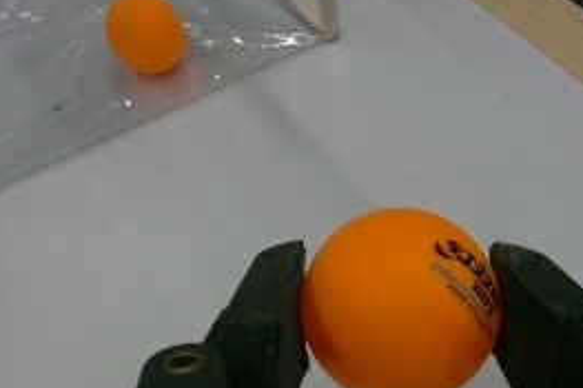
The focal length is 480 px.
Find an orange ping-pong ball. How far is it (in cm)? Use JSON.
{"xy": [400, 307], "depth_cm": 7.0}
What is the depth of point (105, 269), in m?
0.213
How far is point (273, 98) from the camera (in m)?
0.272
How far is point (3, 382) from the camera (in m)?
0.187
